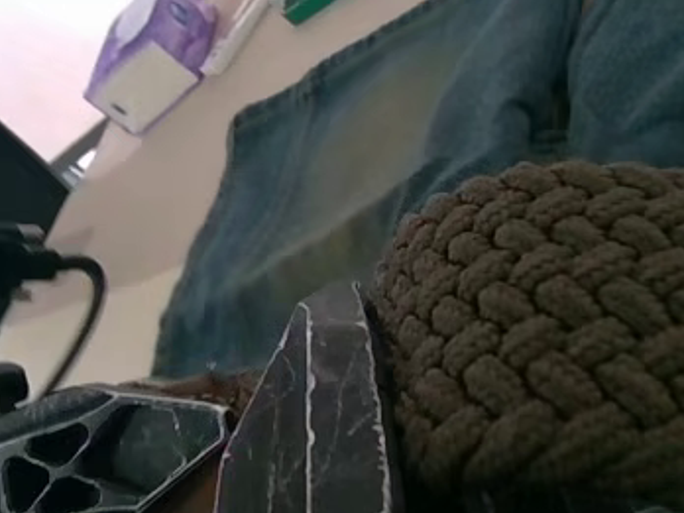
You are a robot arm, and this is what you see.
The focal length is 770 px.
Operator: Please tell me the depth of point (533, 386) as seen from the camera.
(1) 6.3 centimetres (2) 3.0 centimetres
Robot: 1
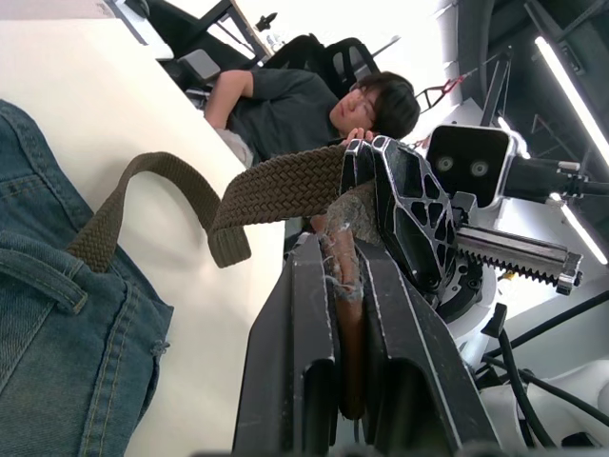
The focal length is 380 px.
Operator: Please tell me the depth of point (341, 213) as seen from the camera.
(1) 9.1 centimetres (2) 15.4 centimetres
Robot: 1
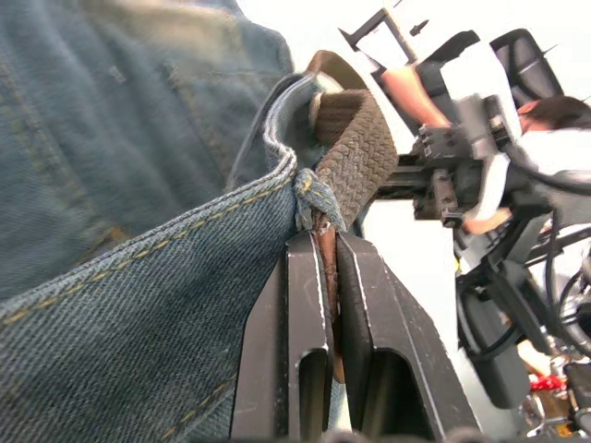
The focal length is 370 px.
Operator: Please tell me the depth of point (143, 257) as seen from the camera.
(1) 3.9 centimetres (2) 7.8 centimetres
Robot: 2
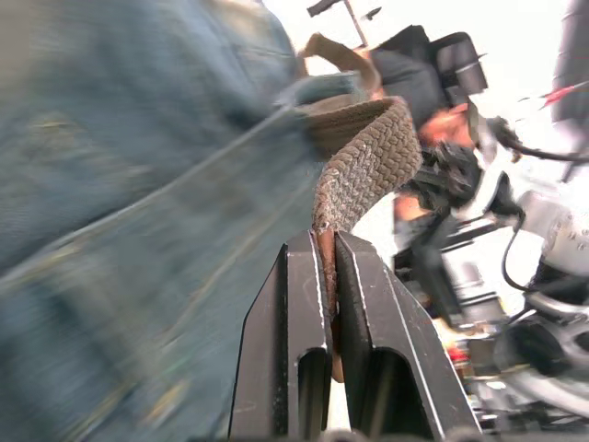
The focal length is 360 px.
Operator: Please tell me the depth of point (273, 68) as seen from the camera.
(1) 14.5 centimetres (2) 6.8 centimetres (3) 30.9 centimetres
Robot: 3
